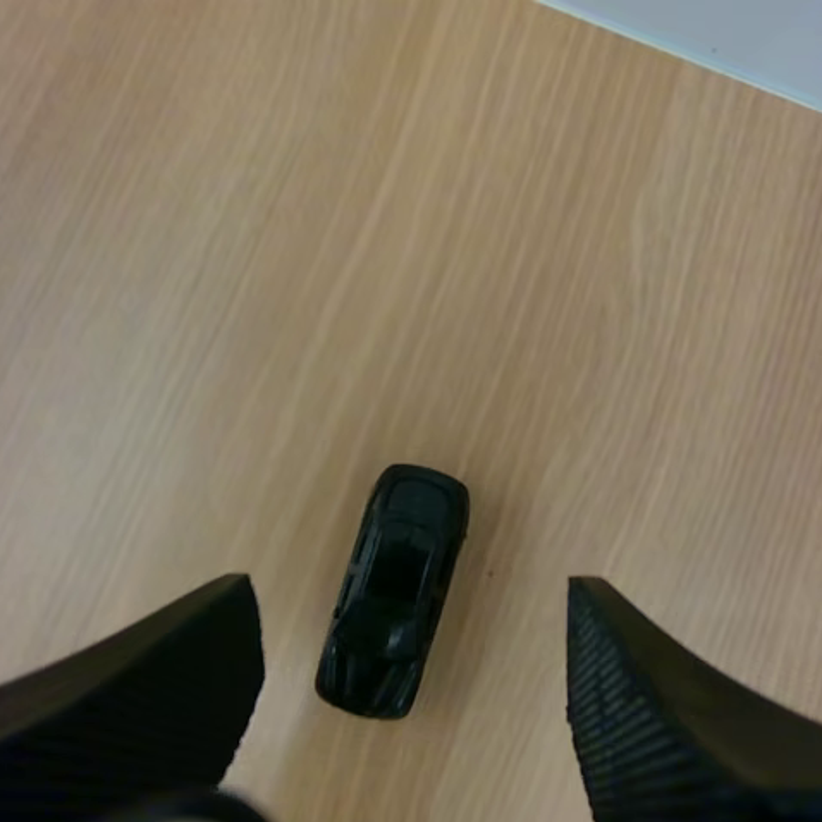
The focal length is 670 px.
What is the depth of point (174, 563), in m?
0.191
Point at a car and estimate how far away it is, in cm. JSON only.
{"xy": [394, 590], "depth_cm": 17.6}
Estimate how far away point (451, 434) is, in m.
0.202
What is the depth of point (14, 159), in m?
0.201
